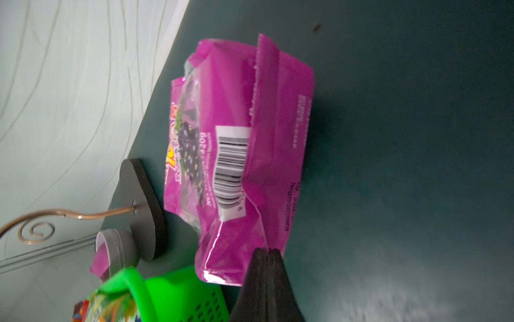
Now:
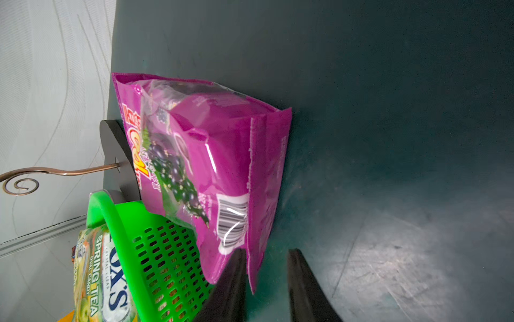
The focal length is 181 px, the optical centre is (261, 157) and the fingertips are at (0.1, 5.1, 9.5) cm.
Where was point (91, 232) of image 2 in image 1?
[110, 307]
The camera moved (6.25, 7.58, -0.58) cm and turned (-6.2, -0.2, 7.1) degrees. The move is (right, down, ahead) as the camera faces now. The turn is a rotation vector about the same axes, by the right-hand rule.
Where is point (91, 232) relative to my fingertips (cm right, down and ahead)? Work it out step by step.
In image 1: (110, 307)
Lens distortion: small
Without the rotation = (110, 307) rotated by (6.2, 0.2, -7.1) degrees = (140, 292)
Disparity in y = 292 - 232 = 60 px
Pixels from centre = 292 - 157 = 135 px
Depth = (focal length * move down - pixels from centre * move ahead) / disparity = (181 * 7.58 - 135 * (-0.58)) / 60 = (1371.98 - (-78.3)) / 60 = 1450.28 / 60 = 24.2 cm
Right of the camera ≈ -22.8 cm
Down from the camera ≈ 9.4 cm
From the fingertips = (right, down, depth) - fingertips = (-22.8, 9.4, 24.2) - (0.1, 5.1, 9.5) = (-22.9, 4.3, 14.7) cm
Would closing now pinch that exact spot? no
